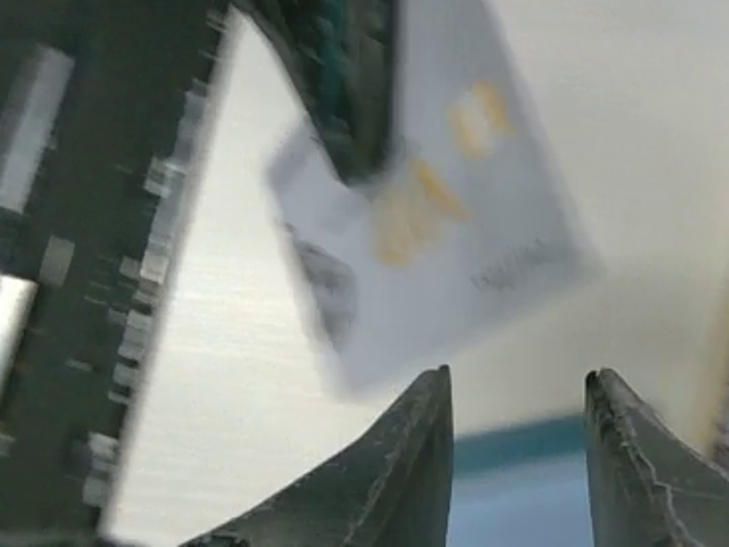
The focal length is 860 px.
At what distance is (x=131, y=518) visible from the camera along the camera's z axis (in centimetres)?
31.0

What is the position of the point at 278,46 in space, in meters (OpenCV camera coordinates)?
(-0.014, -0.040, 0.156)

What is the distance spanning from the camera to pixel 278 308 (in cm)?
32.8

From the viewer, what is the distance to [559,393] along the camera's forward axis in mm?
298

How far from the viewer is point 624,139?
328 mm

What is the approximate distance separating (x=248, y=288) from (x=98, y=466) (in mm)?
80

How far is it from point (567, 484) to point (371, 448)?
7.47 inches

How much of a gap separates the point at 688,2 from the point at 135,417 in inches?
10.73

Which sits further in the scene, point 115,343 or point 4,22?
point 4,22

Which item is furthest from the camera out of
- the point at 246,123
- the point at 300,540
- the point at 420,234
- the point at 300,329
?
the point at 246,123

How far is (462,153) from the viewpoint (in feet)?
0.433

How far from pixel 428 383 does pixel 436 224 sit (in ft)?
0.085

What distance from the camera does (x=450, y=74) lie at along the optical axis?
0.438 feet

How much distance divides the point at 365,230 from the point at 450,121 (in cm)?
3.3

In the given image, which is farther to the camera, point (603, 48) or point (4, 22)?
point (4, 22)

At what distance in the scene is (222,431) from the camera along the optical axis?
31.5 centimetres

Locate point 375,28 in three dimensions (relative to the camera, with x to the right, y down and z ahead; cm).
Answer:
(0.2, -3.8, 13.7)

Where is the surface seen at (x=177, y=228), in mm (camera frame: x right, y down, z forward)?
(-69, -17, 346)

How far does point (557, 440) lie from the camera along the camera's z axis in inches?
11.27

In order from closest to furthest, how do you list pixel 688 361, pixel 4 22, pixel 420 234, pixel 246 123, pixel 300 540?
pixel 300 540 < pixel 420 234 < pixel 688 361 < pixel 246 123 < pixel 4 22

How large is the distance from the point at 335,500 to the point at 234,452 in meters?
0.229

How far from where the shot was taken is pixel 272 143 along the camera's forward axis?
353 mm

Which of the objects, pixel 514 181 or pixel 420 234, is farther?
pixel 420 234
